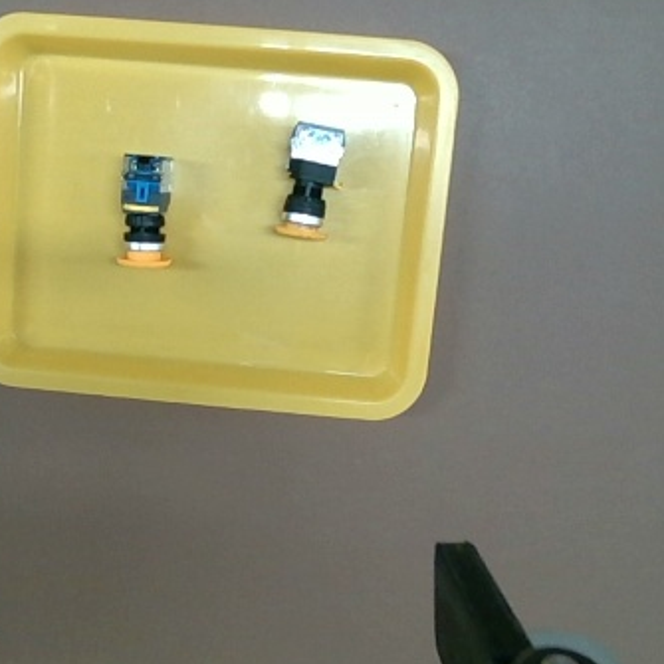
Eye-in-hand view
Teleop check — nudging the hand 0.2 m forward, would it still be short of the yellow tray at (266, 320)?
Yes.
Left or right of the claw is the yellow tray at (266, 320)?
Right.
